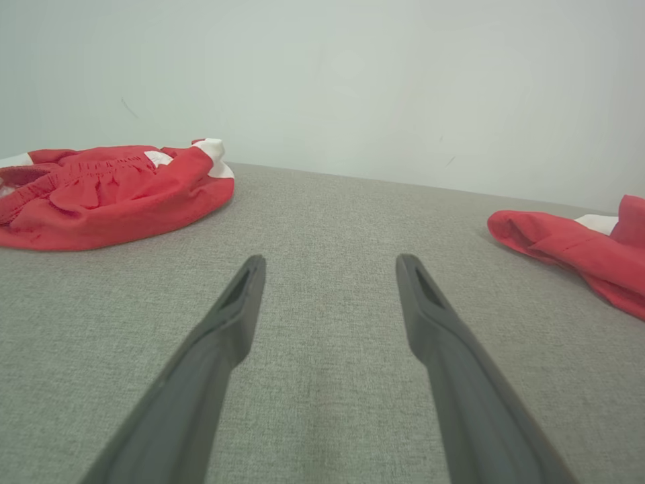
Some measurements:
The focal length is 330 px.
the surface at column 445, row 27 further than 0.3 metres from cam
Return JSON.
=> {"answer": true}
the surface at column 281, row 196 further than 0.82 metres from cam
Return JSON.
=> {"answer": false}
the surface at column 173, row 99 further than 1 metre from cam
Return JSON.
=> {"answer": false}
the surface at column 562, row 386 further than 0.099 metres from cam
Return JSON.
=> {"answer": true}
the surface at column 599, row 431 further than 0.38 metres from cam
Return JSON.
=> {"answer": false}
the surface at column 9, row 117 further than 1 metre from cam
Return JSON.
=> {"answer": false}
